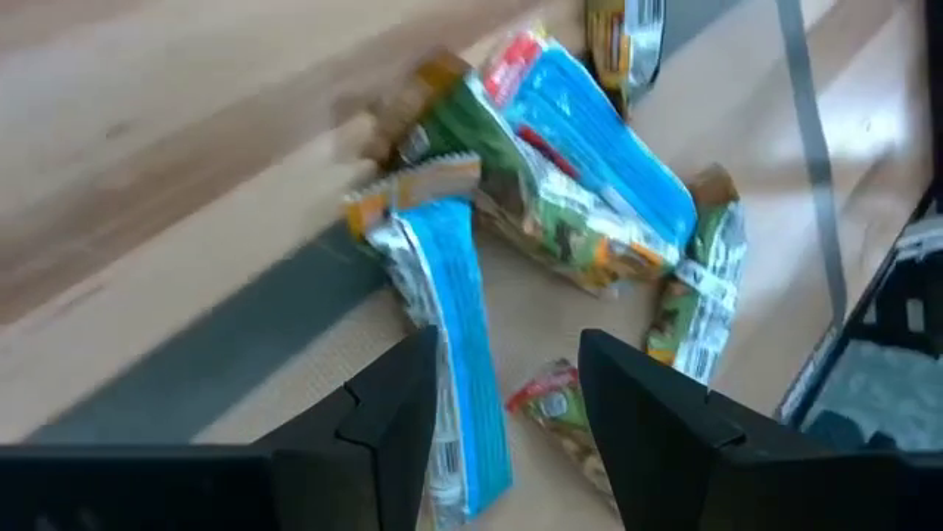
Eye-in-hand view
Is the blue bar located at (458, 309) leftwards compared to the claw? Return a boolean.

true

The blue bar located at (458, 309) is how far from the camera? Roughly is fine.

About 0.13 m from the camera.

